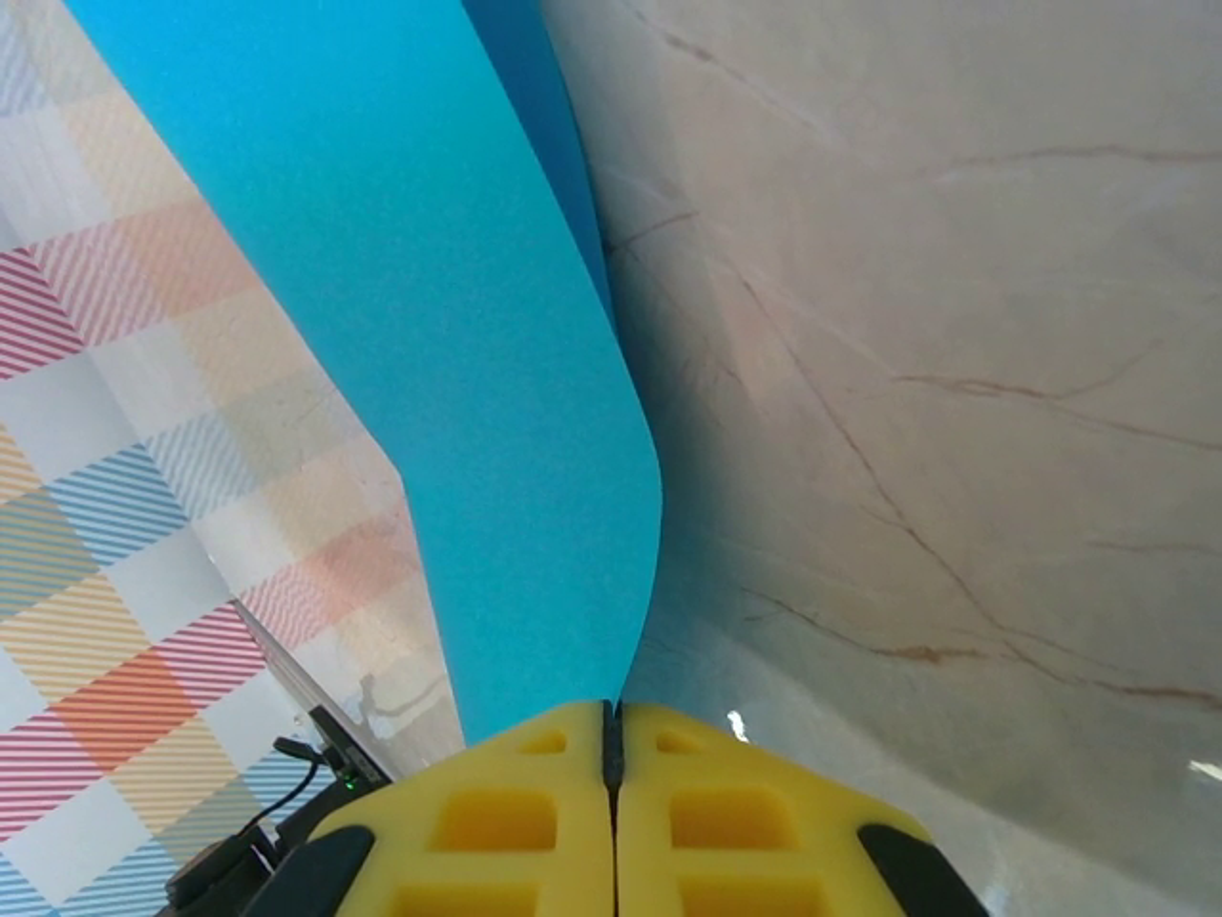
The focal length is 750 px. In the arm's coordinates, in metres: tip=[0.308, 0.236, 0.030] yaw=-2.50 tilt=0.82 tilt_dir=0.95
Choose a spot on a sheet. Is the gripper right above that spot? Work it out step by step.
Sheet: at (422, 325)
Spot straight below the gripper: (721, 645)
Gap right in the image: about -0.059 m
Gap up in the image: about 0.029 m
Image right, in the arm's axes = (cos(yaw), sin(yaw)) = (cos(-2.50), sin(-2.50)) = (-0.801, -0.598)
Image up, in the arm's axes = (-sin(yaw), cos(yaw)) = (0.598, -0.801)
Move = gap right * image right + gap up * image up = -0.059 * (-0.801, -0.598) + 0.029 * (0.598, -0.801) = (0.065, 0.012) m
New position = tip + move = (0.308, 0.236) + (0.065, 0.012) = (0.373, 0.248) m
Distance to move = sqrt(0.065^2 + 0.012^2) = 0.066 m
Lined up (within 0.02 m)? 0.066 >= 0.02, so no
